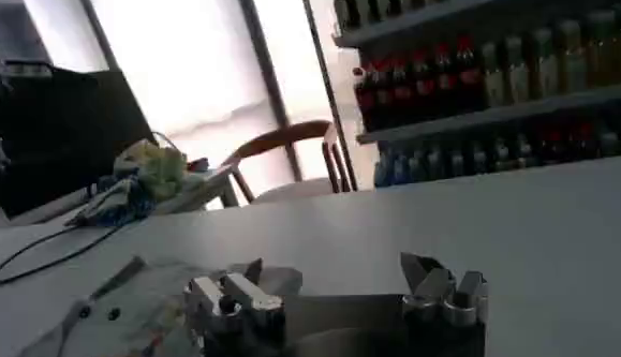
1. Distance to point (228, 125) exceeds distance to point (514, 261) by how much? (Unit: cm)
202.1 cm.
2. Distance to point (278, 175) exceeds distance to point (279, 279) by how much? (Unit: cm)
194.0 cm.
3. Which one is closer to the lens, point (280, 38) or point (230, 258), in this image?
Point (230, 258).
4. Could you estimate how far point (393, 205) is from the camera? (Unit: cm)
51.2 cm.
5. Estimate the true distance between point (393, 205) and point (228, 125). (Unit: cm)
197.3 cm.
